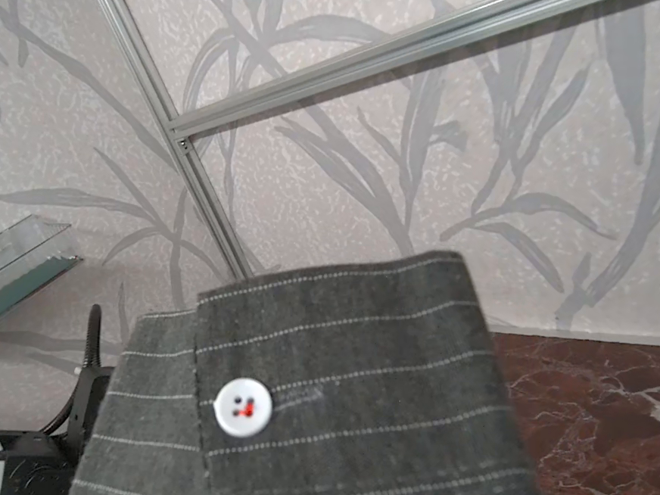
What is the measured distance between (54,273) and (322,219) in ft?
1.452

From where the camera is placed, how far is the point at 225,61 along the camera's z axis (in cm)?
83.9

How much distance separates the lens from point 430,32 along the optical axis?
61.6 cm

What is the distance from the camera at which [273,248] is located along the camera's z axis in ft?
3.309

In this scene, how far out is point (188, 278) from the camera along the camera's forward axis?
0.994m

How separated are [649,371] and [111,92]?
34.47 inches

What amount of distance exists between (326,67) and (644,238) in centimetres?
42.2

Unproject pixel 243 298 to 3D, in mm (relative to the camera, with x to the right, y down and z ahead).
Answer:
(-20, 11, 114)

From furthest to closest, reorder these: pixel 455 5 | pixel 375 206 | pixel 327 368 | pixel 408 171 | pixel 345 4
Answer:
pixel 375 206
pixel 408 171
pixel 345 4
pixel 455 5
pixel 327 368

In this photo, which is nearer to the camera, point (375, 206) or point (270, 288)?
point (270, 288)

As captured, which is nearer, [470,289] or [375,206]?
[470,289]

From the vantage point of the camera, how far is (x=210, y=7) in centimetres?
80.3

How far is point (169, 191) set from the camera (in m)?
0.971

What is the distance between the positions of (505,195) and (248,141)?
42.6cm

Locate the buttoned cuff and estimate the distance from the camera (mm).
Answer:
(333, 405), 97 mm

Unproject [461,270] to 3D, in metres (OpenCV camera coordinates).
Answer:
(0.027, 0.005, 0.114)

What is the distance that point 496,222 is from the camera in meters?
0.735

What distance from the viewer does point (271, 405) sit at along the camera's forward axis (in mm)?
99
